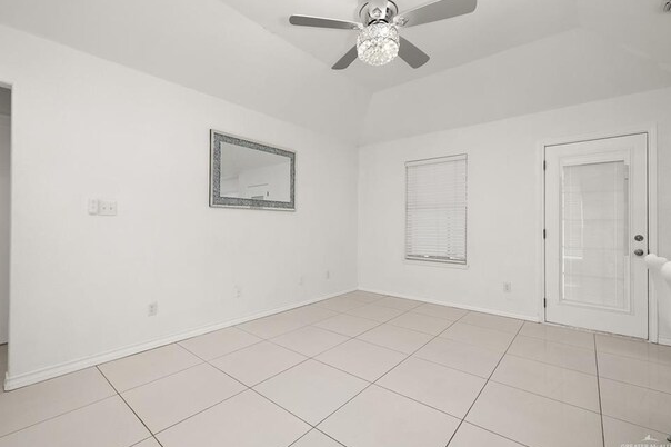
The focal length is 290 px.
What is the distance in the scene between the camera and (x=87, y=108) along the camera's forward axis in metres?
2.29

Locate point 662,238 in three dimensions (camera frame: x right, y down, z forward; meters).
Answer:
(3.19, 0.15, 2.91)

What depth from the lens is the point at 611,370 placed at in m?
2.33

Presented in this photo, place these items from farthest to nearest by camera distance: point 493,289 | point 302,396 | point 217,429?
point 493,289
point 302,396
point 217,429

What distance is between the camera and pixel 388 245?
481 centimetres

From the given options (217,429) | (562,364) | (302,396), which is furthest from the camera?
(562,364)

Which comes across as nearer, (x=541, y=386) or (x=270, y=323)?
(x=541, y=386)

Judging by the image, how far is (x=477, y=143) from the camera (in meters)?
3.99

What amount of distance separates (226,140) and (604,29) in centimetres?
368

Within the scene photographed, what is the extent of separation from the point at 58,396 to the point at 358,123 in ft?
14.3

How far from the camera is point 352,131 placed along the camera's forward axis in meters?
4.64

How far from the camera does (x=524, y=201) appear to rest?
3.63m

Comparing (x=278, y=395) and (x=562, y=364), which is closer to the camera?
(x=278, y=395)

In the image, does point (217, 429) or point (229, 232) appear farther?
point (229, 232)

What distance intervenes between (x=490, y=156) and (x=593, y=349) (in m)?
2.39

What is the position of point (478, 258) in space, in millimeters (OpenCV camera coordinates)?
(1923, 475, 3963)

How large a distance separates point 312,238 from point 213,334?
1861mm

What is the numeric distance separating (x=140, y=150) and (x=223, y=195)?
868mm

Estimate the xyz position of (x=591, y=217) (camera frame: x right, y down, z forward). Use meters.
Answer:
(2.84, -0.07, 3.29)

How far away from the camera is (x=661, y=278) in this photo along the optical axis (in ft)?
5.13

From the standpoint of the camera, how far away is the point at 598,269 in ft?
10.7

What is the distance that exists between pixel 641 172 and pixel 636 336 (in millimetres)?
1660

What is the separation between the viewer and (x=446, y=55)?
10.1 ft
